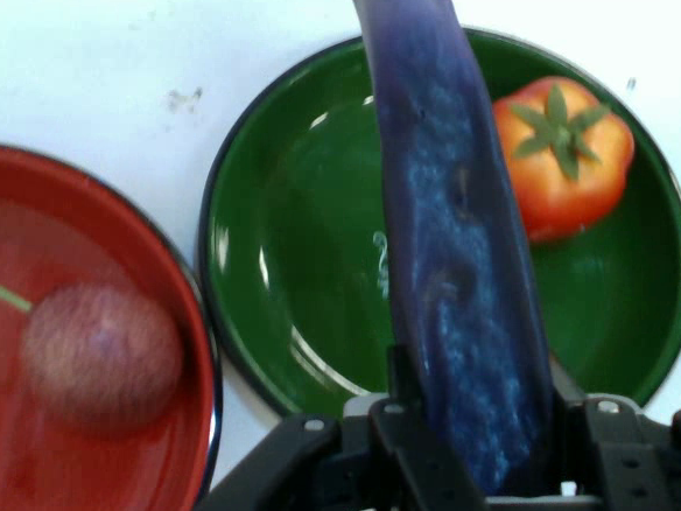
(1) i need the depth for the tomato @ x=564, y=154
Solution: around 298 millimeters
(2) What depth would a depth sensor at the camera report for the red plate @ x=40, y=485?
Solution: around 305 millimeters
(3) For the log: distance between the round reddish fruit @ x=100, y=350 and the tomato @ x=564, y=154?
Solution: around 203 millimeters
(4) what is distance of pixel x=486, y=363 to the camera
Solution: around 153 millimeters
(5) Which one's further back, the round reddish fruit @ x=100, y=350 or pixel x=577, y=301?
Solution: pixel x=577, y=301
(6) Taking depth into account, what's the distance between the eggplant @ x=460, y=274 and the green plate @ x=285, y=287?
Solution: around 184 millimeters
